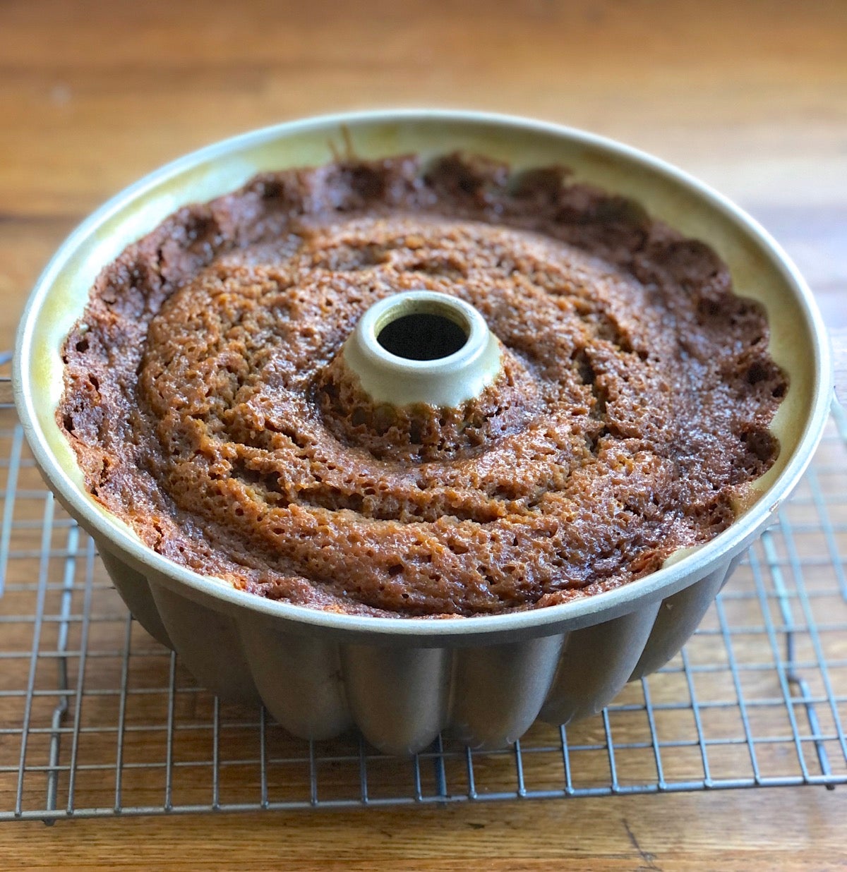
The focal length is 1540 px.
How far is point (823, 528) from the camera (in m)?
0.603
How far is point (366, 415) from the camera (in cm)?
49.8
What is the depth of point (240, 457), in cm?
49.2
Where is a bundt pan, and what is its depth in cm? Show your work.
Location: (423, 654)
Edges: (56, 495), (814, 446)
Size in the image = √((814 − 56)² + (495 − 446)²) = 760 px
Actual size ≈ 23.7 cm
Depth = focal length × actual size / size in the image = 1540 × 23.7 / 760 = 48.0 cm
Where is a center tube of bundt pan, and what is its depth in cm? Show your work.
Location: (422, 350)
Edges: (344, 346), (499, 355)
Size in the image = √((499 − 344)² + (355 − 346)²) = 155 px
Actual size ≈ 5.1 cm
Depth = focal length × actual size / size in the image = 1540 × 5.1 / 155 = 50.7 cm
